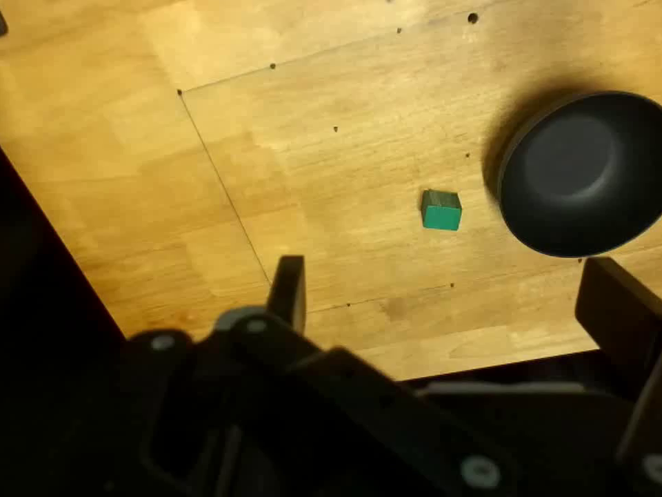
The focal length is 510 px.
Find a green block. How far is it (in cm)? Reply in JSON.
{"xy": [442, 208], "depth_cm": 54.3}
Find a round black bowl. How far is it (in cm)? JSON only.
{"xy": [592, 166], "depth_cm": 54.1}
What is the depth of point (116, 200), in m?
0.602
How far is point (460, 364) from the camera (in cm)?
69.1
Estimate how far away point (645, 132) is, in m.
0.502
